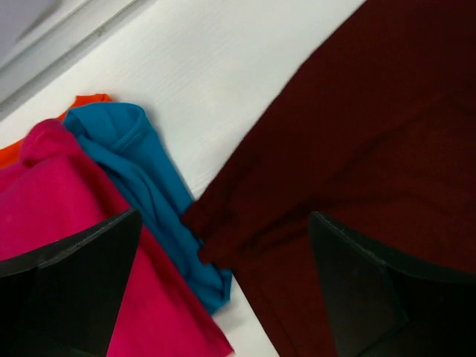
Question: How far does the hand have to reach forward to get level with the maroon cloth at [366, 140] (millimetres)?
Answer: 105 mm or so.

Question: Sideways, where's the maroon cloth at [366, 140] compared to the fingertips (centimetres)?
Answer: Probably 11.8 cm right.

